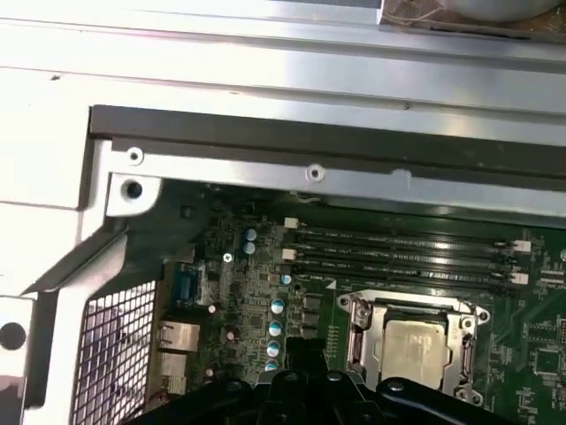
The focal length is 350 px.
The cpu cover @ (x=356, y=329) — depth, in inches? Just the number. 9
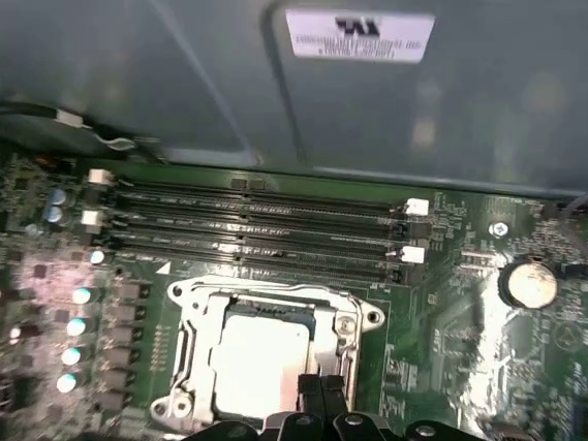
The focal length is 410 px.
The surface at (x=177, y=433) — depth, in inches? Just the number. 7
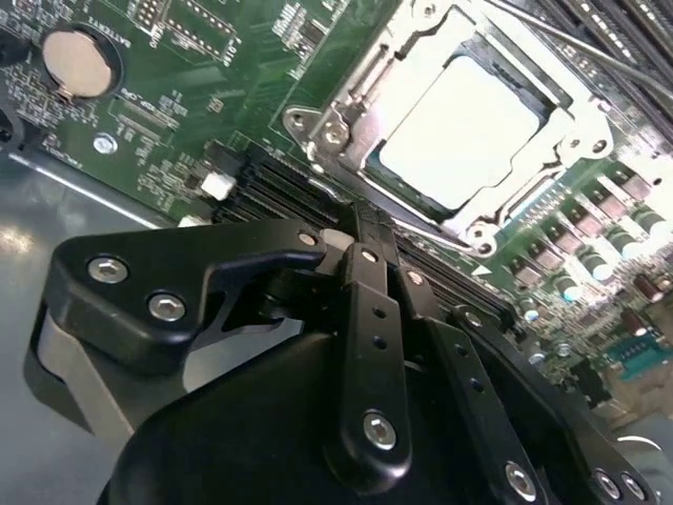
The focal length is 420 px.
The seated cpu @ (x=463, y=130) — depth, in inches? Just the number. 5
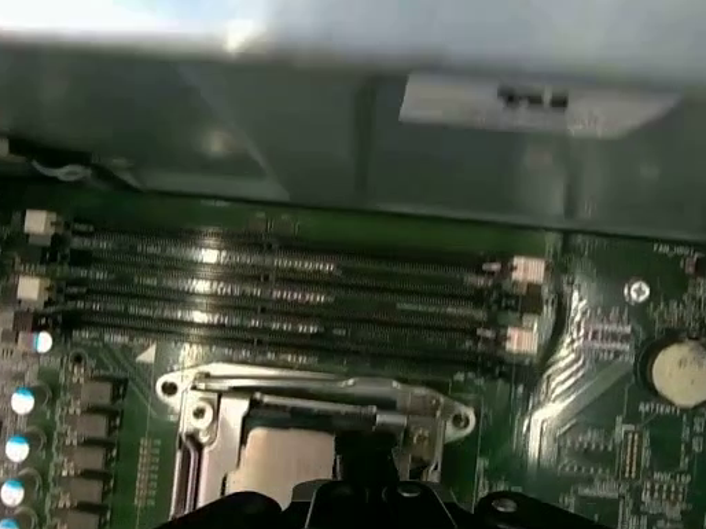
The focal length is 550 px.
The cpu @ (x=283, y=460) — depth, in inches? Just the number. 7
